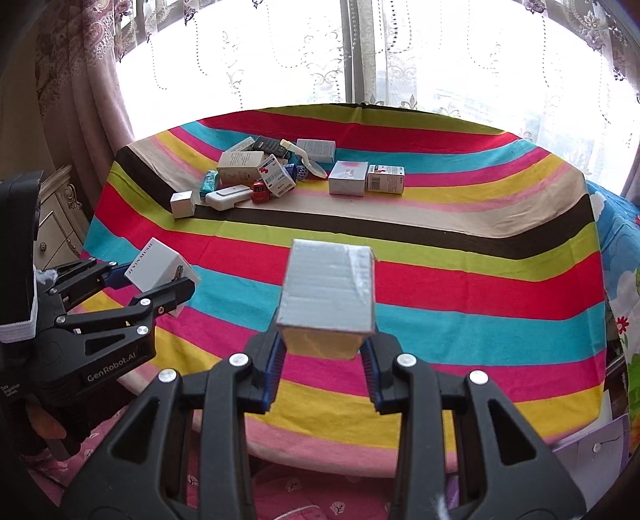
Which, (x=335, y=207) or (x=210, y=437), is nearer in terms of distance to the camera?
(x=210, y=437)

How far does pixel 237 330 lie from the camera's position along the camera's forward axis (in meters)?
0.243

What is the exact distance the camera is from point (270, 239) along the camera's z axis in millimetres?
359

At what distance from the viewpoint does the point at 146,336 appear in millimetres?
116

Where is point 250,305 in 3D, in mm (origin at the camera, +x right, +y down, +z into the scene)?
(-81, 60, 269)

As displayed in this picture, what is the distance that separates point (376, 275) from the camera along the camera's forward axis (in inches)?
11.45

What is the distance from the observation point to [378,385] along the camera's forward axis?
7.2 cm

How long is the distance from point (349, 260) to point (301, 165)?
45.6 centimetres

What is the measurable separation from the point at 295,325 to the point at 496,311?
0.266 metres

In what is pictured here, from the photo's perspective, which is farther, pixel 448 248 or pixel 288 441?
pixel 448 248

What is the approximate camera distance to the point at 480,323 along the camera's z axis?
0.222 m

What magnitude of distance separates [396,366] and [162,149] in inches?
23.55

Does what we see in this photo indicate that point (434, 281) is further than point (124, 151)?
No

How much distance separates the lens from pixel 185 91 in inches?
21.39

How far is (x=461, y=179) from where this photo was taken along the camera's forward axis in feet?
1.372

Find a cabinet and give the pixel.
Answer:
(60,216)

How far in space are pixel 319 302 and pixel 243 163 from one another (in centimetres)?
46.5

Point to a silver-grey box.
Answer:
(328, 290)

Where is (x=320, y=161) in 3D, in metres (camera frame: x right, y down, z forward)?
(-0.004, -0.202, 0.522)
